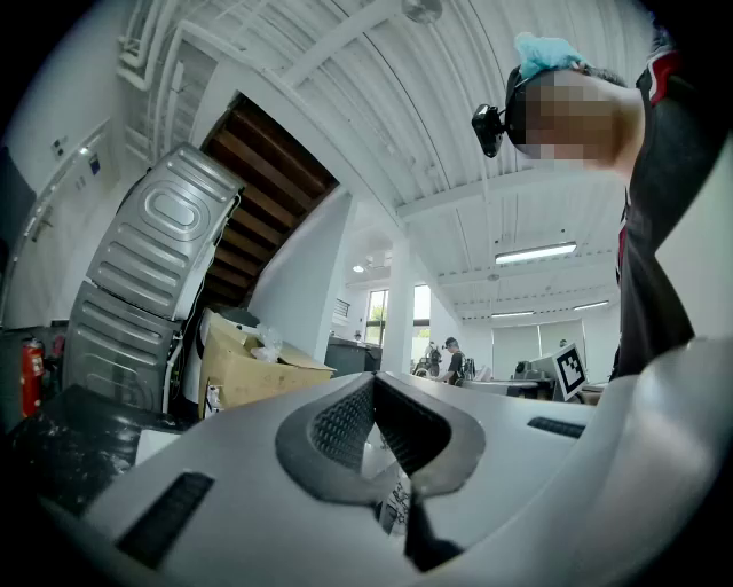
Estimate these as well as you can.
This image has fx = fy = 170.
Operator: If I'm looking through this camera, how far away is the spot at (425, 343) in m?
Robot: 4.87
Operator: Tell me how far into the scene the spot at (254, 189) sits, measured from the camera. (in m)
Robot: 1.39
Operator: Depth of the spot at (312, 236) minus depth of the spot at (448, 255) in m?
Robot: -0.97
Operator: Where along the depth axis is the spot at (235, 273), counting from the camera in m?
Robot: 1.94
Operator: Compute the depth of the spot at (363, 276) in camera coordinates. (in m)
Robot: 4.49
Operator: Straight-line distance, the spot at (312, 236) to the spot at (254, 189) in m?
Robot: 0.77
